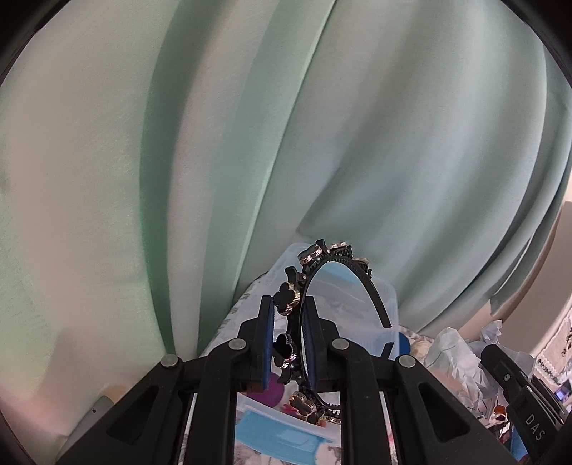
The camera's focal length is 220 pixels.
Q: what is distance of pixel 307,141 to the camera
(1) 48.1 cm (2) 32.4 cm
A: 2
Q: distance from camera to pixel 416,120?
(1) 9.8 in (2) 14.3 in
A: 1
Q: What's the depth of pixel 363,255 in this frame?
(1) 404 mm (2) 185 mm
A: 1
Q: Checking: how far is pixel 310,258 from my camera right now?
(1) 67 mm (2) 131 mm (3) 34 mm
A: 2
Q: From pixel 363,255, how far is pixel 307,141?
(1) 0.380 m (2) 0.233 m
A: 2
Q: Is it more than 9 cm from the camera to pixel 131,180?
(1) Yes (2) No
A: 1
